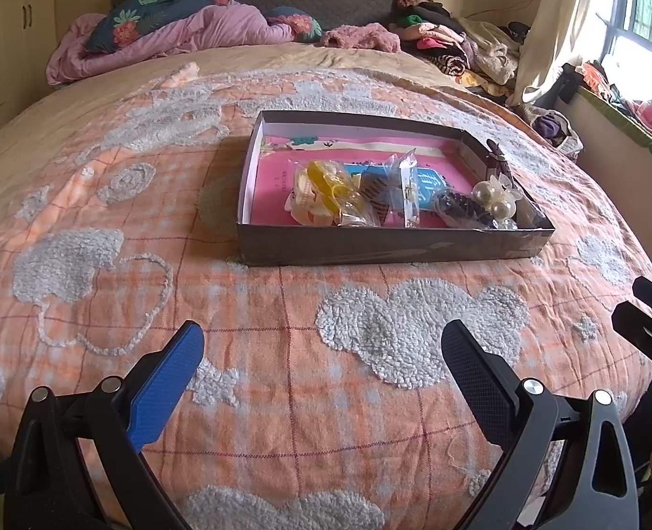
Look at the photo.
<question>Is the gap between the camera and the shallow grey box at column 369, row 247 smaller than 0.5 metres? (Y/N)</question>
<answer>Y</answer>
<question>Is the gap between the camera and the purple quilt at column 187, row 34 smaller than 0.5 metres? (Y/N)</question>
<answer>N</answer>
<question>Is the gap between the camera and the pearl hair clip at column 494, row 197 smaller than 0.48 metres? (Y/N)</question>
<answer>Y</answer>
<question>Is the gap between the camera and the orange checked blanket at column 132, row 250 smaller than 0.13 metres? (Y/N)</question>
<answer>N</answer>
